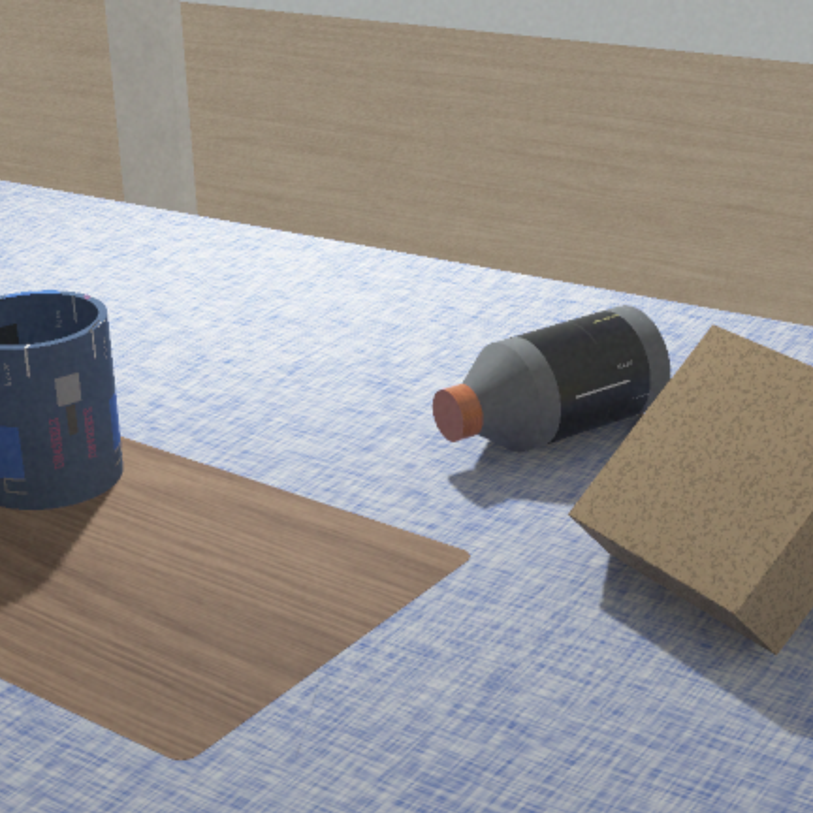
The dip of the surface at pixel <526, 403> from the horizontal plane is 77°.
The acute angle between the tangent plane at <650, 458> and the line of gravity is 49°.
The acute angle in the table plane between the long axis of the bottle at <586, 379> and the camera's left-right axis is 34°.
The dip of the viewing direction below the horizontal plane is 25°.
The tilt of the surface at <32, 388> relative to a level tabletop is 90°.
